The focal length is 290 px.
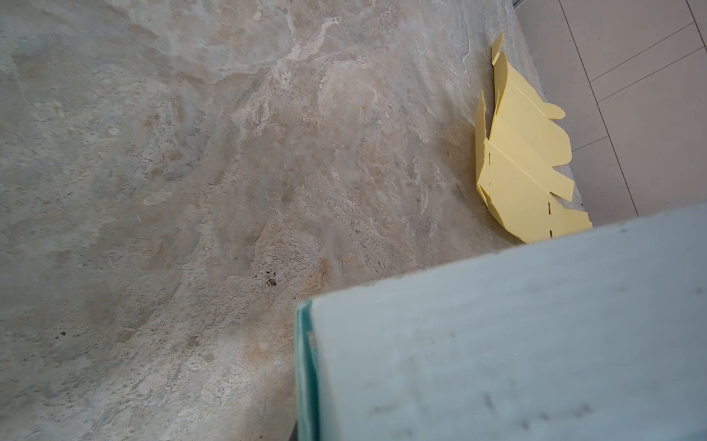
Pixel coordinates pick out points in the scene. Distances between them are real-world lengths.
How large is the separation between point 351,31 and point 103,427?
36.7cm

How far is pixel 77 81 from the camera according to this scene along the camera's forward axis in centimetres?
16.7

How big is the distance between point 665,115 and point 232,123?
67.6 centimetres

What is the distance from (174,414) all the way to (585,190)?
0.738m

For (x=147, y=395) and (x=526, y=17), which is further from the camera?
(x=526, y=17)

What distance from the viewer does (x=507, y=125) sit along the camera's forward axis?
455mm

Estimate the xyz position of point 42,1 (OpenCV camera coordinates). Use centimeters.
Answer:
(-18.6, -12.3, 16.9)

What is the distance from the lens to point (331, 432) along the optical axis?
5.1 cm

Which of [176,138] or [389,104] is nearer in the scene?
[176,138]

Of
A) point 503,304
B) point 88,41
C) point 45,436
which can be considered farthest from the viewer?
point 88,41

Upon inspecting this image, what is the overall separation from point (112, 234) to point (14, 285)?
0.046 metres

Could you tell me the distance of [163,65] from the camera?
0.200m

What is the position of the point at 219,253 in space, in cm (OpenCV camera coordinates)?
(-9.0, 2.1, 18.4)

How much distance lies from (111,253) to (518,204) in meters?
0.455

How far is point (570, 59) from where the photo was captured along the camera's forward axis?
625mm

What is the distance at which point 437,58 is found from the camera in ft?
1.354

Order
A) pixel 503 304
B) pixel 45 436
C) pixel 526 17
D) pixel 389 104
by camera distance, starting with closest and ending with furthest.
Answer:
pixel 503 304 → pixel 45 436 → pixel 389 104 → pixel 526 17

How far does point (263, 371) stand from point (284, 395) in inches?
0.83

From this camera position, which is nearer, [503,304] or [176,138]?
[503,304]

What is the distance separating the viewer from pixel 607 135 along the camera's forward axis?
593mm

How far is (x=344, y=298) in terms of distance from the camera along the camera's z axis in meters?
0.063

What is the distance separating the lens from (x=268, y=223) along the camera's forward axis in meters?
0.210

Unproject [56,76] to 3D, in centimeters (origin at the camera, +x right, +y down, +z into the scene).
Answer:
(-17.3, -7.9, 16.1)
